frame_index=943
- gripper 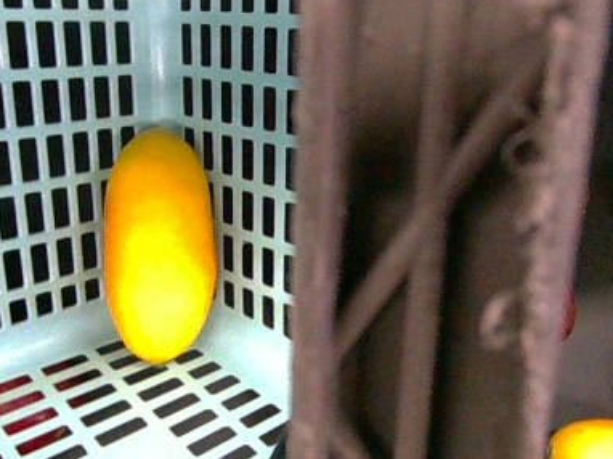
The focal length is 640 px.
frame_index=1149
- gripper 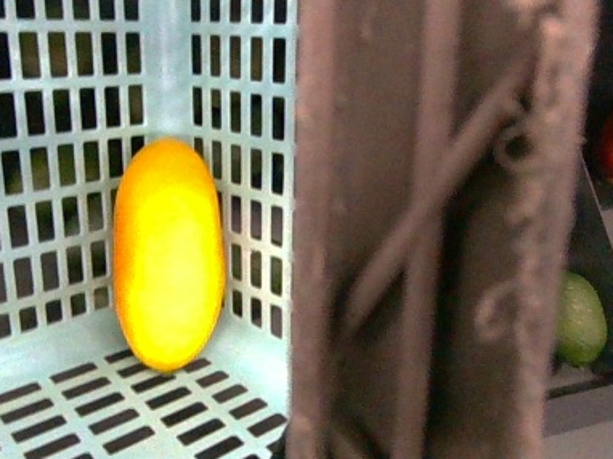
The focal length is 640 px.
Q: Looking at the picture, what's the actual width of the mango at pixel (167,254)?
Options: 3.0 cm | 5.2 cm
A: 5.2 cm
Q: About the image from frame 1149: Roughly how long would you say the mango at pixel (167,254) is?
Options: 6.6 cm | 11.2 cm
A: 11.2 cm
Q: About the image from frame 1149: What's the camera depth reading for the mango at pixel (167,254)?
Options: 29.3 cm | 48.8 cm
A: 29.3 cm
